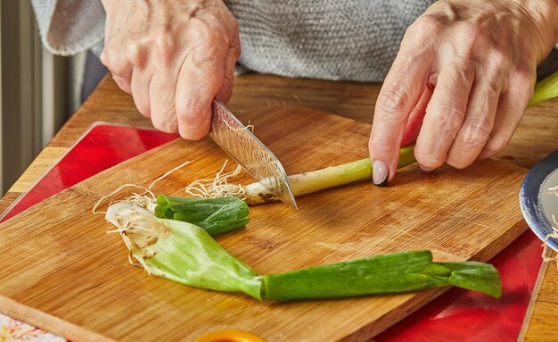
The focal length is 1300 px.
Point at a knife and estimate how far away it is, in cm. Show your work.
Location: (250, 153)
Opposite edges: (211, 104), (296, 208)
Size in pixels = sqrt((296 - 211)^2 + (208 - 104)^2) = 134 px
Actual size ≈ 8.6 cm
Distance from the camera = focal length * actual size / size in pixels = 1300 * 8.6 / 134 = 83.4 cm
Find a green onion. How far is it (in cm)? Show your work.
Location: (312, 282)
Opposite edges: (125, 242), (499, 290)
Size in pixels = sqrt((499 - 125)^2 + (290 - 242)^2) = 377 px
Actual size ≈ 20.7 cm
Distance from the camera = focal length * actual size / size in pixels = 1300 * 20.7 / 377 = 71.4 cm
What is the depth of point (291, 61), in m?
1.068
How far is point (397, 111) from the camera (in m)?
0.815
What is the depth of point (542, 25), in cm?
88.2
